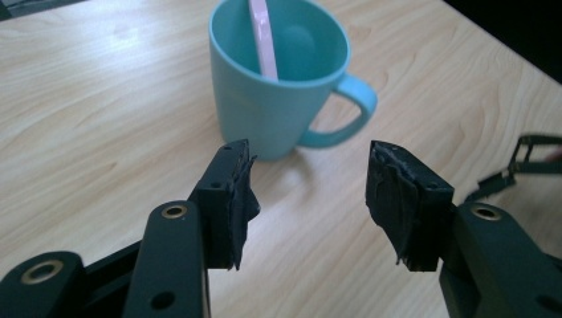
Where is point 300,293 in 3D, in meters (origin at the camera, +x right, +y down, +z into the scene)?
(0.013, 0.093, 0.198)

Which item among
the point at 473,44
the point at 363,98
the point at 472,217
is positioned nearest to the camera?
the point at 472,217

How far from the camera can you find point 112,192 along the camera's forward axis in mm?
207

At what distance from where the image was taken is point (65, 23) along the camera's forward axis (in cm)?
27.9

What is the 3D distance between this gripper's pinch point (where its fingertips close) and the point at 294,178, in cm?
13.1

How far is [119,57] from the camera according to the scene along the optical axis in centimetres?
27.0

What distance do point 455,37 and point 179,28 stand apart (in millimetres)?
371

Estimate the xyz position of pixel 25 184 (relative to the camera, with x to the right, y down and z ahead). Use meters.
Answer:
(-0.177, 0.018, 0.198)

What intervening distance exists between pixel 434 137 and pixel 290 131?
0.18 meters

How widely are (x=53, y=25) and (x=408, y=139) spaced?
0.36 m

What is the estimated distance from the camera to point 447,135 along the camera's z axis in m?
0.30

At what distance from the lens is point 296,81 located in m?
0.24

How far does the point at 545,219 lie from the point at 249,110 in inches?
11.89

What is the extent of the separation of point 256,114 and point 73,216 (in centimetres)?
14.3

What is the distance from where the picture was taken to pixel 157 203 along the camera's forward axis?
21.0 cm

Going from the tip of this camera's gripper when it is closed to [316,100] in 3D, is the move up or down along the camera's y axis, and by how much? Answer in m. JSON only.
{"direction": "up", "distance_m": 0.038}

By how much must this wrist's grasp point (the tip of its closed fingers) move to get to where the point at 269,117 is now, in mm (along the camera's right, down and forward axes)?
(-17, -29, 73)

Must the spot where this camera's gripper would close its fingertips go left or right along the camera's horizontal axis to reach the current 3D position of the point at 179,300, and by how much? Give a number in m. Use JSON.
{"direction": "left", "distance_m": 0.027}

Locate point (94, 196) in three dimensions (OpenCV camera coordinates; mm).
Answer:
(-133, 27, 203)

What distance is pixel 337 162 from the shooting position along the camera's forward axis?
0.848 ft

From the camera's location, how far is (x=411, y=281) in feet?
0.71

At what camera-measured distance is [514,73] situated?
1.276 feet

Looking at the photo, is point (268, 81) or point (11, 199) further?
point (11, 199)

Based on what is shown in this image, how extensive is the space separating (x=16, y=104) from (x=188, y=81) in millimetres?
134

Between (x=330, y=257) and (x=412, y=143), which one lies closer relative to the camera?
(x=330, y=257)

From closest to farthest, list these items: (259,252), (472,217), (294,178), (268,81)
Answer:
(472,217) < (268,81) < (259,252) < (294,178)

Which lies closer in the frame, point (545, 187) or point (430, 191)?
point (430, 191)
